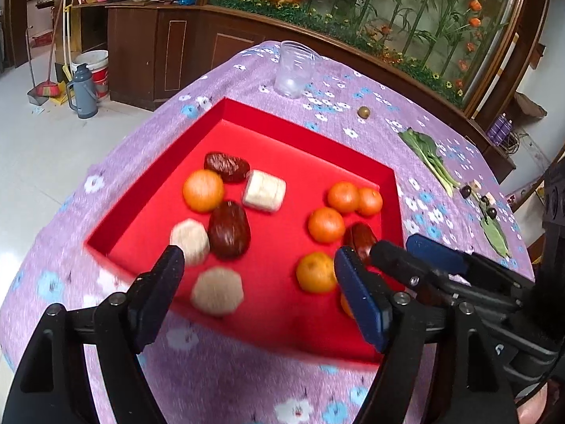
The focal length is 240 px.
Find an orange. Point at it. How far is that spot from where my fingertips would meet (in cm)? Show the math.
Where the fingertips would meet: pixel (259, 246), depth: about 13.1 cm
Orange: pixel (202, 190), depth: about 18.9 cm
Ahead = object depth - fingertip depth = 18.9 - 13.1 = 5.8 cm
Right of the fingertips: about -4.5 cm
Down from the fingertips: about -2.9 cm
Total distance = sqrt(ahead^2 + right^2 + down^2) = sqrt(5.8^2 + (-4.5)^2 + (-2.9)^2) = 7.9 cm
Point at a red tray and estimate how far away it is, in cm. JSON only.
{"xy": [283, 319], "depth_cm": 15.8}
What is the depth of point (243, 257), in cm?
18.5
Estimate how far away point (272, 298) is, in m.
0.168
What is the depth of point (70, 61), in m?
1.231
